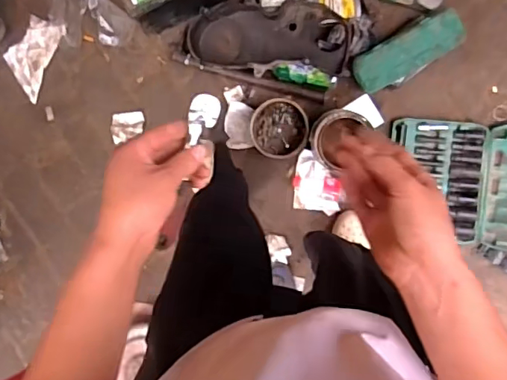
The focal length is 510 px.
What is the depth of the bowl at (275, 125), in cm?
135.4
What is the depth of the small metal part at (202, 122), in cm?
46.9
